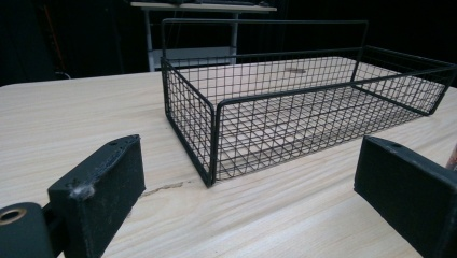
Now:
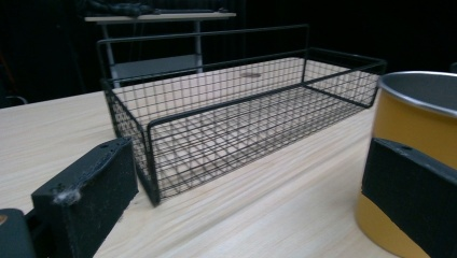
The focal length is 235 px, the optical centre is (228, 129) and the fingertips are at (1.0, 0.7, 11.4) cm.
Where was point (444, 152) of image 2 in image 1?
out of view
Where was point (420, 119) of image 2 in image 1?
out of view
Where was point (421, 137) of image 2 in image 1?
out of view
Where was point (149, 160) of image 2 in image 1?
[213, 140]
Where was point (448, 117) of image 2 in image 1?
out of view
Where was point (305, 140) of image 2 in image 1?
[358, 141]
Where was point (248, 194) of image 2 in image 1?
[302, 187]
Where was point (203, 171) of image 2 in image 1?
[256, 159]
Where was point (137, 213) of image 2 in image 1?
[191, 191]
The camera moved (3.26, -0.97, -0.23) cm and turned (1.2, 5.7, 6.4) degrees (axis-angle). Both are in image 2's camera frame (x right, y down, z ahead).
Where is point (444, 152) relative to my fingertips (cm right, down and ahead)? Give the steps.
Same point in image 1: out of view, so can't triangulate
Depth by eye ≈ 11.6 cm
Right of the camera = (x - centre x) * depth / focal length = (444 - 228) * 11.6 / 235 = 10.7 cm
Down from the camera = (y - centre y) * depth / focal length = (152 - 129) * 11.6 / 235 = 1.1 cm
Offset = (right, down, depth) - fingertips = (10.7, 1.1, 11.6) - (1.0, 0.7, 11.4) = (9.7, 0.4, 0.2) cm
Is that point where the fingertips would close? no
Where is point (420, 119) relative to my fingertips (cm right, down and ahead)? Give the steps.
Same point in image 1: out of view, so can't triangulate
Depth by eye ≈ 11.9 cm
Right of the camera = (x - centre x) * depth / focal length = (420 - 228) * 11.9 / 235 = 9.7 cm
Down from the camera = (y - centre y) * depth / focal length = (119 - 129) * 11.9 / 235 = -0.5 cm
Offset = (right, down, depth) - fingertips = (9.7, -0.5, 11.9) - (1.0, 0.7, 11.4) = (8.7, -1.2, 0.5) cm
Is that point where the fingertips would close? no
